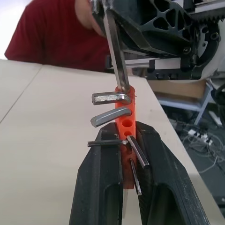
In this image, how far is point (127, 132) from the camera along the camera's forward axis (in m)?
0.081

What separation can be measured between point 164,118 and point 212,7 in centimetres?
40.8

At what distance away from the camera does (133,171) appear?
73 mm

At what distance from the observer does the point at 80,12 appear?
63.1 cm

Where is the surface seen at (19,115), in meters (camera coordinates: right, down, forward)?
(-0.200, 0.007, 0.389)

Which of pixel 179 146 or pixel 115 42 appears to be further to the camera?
pixel 179 146

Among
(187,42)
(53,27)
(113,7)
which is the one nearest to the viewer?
(113,7)

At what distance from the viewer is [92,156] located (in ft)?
0.225

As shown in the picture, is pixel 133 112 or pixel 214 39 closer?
pixel 133 112

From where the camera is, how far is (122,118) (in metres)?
0.082

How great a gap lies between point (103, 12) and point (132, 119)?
0.044 metres

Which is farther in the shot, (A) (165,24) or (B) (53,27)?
(B) (53,27)

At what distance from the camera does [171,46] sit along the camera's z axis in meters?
0.103

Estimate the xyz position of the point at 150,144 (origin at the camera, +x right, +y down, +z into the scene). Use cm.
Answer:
(1.5, 1.3, 7.4)

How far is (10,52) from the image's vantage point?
2.421ft

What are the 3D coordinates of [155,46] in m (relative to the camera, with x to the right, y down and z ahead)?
(0.021, -0.032, 0.090)

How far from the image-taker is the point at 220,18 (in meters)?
0.108

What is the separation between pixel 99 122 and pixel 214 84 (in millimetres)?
226

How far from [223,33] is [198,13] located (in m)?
0.034

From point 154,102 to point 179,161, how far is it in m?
0.516

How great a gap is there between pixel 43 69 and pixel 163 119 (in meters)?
0.434

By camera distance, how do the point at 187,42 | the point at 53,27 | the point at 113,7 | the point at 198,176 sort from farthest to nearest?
1. the point at 53,27
2. the point at 198,176
3. the point at 187,42
4. the point at 113,7

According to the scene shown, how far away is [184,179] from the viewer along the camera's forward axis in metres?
0.063
